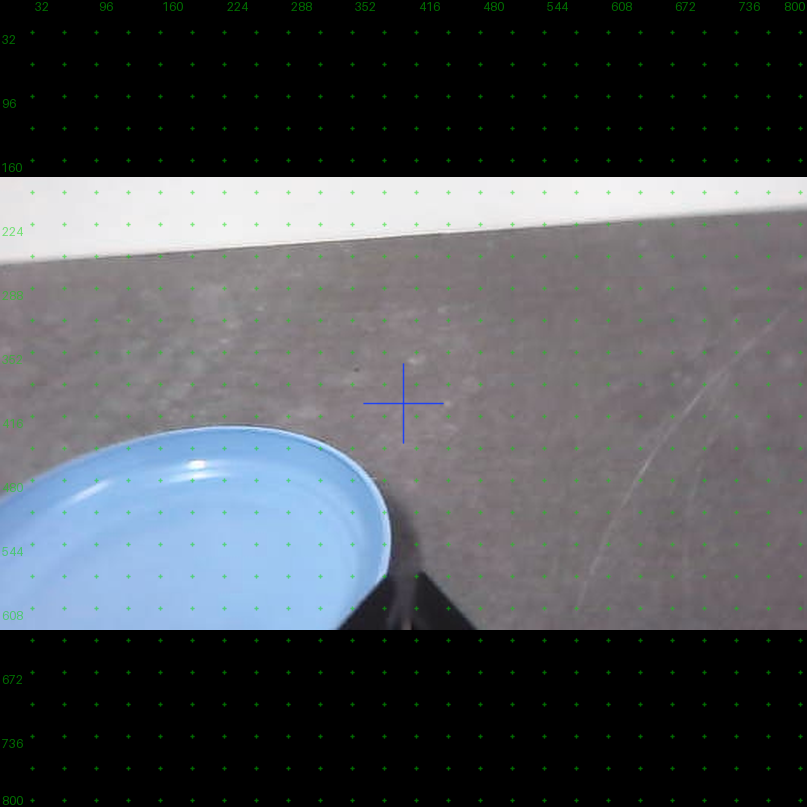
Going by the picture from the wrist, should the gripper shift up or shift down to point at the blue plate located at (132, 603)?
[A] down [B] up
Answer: [A] down
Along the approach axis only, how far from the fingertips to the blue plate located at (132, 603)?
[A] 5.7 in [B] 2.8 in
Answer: [A] 5.7 in
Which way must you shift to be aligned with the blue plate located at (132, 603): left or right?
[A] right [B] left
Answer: [B] left
